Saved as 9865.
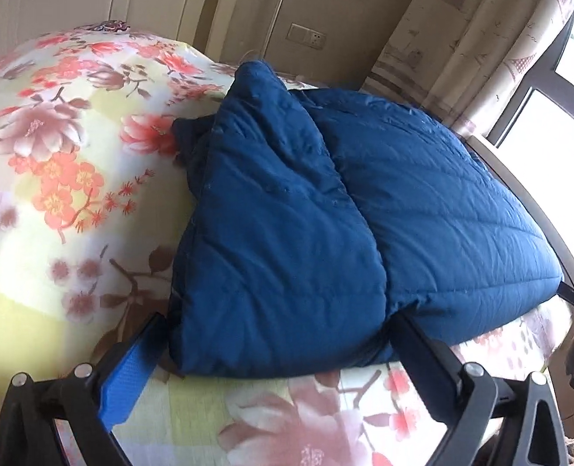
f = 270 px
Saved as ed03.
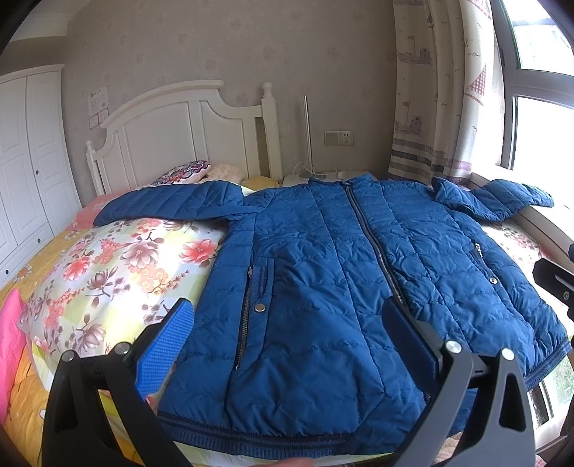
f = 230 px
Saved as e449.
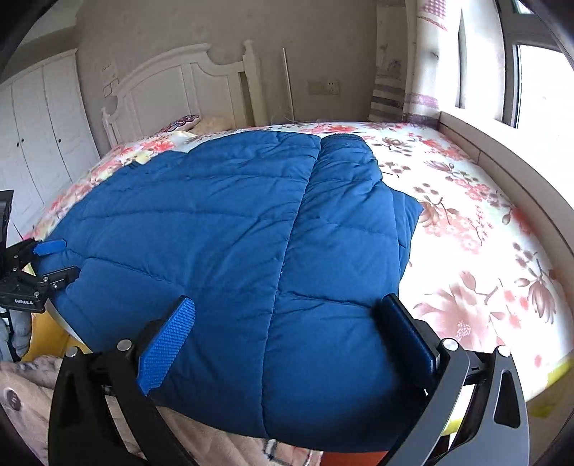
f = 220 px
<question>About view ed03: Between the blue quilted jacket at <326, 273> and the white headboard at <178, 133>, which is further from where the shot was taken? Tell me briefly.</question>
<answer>The white headboard is more distant.</answer>
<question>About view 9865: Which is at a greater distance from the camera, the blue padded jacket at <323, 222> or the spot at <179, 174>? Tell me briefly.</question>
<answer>It would be the spot at <179, 174>.</answer>
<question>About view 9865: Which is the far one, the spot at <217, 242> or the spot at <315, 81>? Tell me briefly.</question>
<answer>It's the spot at <315, 81>.</answer>
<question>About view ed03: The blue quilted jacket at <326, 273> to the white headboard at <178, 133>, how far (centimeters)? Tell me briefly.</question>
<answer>Close to 133.0 cm.</answer>
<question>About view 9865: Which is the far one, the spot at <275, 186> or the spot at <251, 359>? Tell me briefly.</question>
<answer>The spot at <275, 186> is further away.</answer>
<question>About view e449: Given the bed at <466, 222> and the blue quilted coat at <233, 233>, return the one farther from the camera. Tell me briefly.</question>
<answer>The bed is the more distant one.</answer>
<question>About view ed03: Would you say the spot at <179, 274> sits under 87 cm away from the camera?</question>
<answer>yes</answer>
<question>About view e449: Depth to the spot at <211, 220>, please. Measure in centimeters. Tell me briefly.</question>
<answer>About 15.4 cm from the camera.</answer>
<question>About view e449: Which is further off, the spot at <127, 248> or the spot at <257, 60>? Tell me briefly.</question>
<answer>The spot at <257, 60> is further.</answer>
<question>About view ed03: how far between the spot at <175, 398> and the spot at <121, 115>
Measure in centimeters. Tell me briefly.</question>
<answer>I'd say 170.7 cm.</answer>
